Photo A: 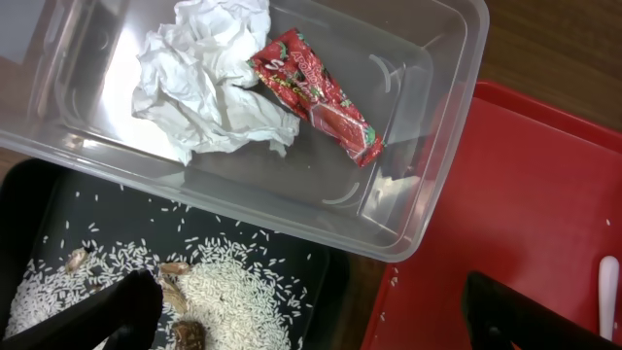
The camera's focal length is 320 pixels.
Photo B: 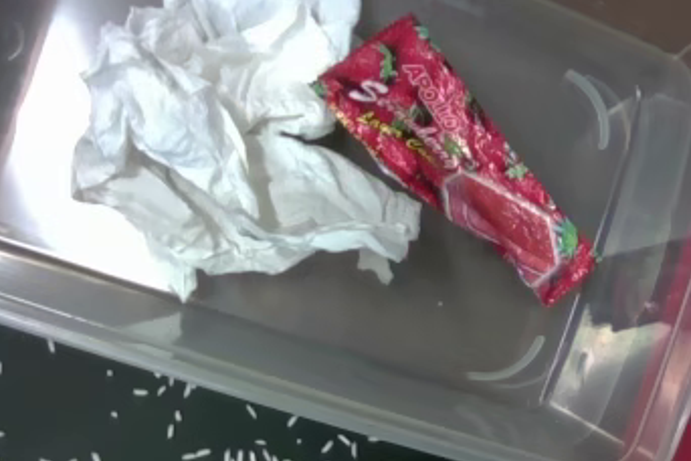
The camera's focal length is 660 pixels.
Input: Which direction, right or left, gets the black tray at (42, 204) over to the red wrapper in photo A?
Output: right
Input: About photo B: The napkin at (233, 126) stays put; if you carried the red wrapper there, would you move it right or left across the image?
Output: left
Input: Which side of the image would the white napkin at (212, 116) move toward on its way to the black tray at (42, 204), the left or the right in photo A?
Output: left
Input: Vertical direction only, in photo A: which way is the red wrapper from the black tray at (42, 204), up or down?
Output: up
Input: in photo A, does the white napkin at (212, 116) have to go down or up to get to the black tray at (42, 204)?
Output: down
